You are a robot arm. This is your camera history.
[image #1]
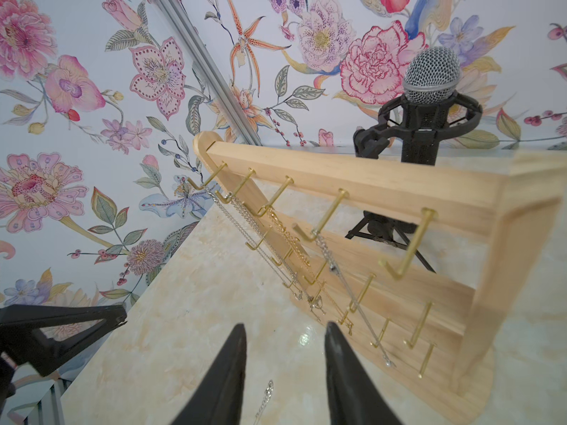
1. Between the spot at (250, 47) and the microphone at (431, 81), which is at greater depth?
spot at (250, 47)
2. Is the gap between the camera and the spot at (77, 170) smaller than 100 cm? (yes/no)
yes
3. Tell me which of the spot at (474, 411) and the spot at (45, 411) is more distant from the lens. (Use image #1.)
spot at (45, 411)
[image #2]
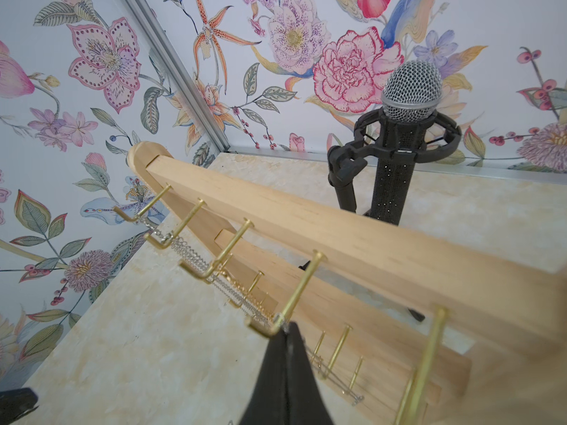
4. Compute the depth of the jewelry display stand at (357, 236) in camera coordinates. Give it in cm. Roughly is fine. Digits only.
8
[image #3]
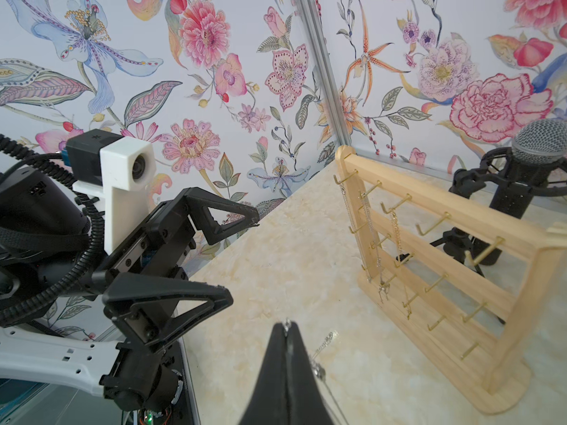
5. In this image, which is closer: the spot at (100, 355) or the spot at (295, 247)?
spot at (100, 355)
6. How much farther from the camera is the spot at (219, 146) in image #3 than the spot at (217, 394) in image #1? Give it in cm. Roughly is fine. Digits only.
62
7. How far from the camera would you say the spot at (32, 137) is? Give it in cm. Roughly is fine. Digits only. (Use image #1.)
44
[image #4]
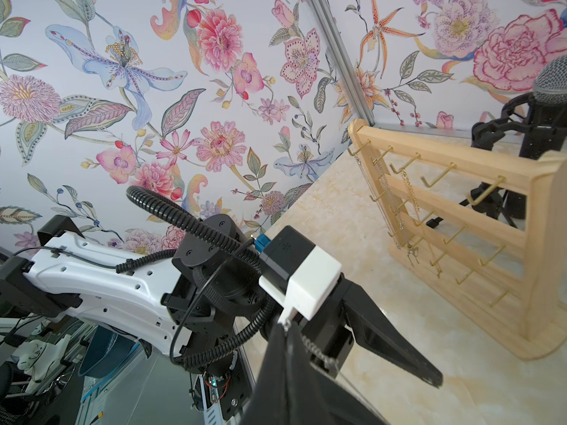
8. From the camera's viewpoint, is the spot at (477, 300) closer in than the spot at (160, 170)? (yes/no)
yes
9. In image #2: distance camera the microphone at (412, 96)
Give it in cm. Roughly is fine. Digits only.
20
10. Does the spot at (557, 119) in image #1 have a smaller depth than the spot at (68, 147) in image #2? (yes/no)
yes
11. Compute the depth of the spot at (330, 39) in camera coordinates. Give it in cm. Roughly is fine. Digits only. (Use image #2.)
37
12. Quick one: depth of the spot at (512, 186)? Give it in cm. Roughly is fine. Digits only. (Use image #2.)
35
